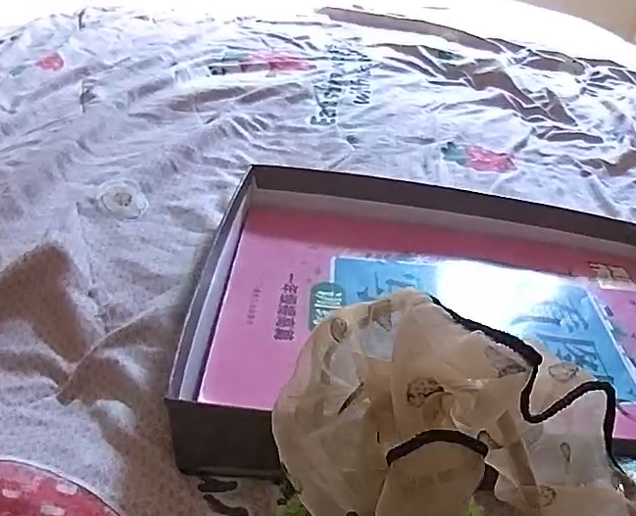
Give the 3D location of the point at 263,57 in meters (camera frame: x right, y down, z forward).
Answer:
(-0.068, -0.234, 0.676)

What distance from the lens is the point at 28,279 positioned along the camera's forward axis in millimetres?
303

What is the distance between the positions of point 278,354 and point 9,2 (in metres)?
1.034

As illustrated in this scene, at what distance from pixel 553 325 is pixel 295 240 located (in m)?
0.166

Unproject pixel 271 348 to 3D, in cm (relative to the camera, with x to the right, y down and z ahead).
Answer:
(-2.3, 4.3, 29.1)

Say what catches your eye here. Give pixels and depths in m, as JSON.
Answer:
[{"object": "beige scrunchie", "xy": [450, 409], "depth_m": 0.102}]

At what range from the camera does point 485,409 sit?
0.337 ft

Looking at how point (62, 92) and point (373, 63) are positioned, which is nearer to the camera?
point (62, 92)

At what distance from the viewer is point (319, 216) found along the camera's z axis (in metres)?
0.409

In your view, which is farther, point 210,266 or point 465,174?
point 465,174

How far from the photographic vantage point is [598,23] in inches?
107.71

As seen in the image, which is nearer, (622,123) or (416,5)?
(622,123)

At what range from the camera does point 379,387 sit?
11.0 centimetres

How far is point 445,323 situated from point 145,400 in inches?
7.20

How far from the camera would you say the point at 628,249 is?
416 millimetres

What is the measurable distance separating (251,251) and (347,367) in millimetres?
254

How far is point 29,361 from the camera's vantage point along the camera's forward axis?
274mm

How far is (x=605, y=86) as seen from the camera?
2.868 feet
